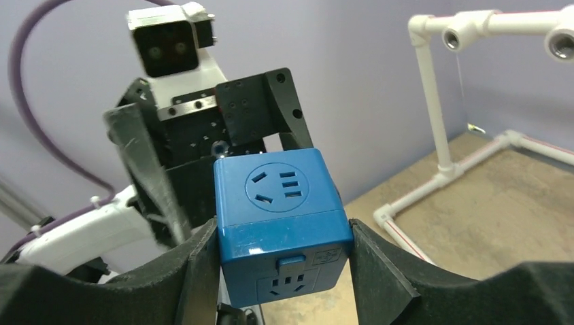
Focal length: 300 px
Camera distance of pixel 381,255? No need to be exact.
9 centimeters
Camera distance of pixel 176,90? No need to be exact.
23 centimeters
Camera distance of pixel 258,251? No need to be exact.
11 centimeters
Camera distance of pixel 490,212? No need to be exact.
59 centimeters
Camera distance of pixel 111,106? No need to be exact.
58 centimeters
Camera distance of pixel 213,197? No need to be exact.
23 centimeters
